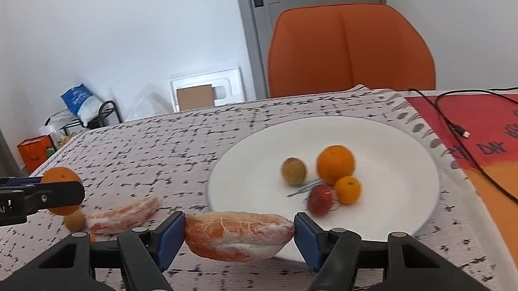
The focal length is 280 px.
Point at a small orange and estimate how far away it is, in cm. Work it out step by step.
Pixel: (335, 162)
Opposite edges: (317, 173), (352, 153)
Size in pixels = √((352 - 317)² + (173 - 153)²) = 40 px
True size ≈ 3.7 cm
Depth = focal length × true size / size in pixels = 280 × 3.7 / 40 = 25.9 cm
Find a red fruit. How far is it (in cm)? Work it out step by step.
Pixel: (321, 196)
Opposite edges: (320, 184), (320, 216)
Size in pixels = 216 - 184 = 32 px
True size ≈ 2.6 cm
Depth = focal length × true size / size in pixels = 280 × 2.6 / 32 = 22.8 cm
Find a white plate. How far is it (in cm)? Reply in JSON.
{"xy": [397, 174], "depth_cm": 23.2}
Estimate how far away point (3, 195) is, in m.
0.111
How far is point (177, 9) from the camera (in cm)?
152.6
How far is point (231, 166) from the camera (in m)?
0.273
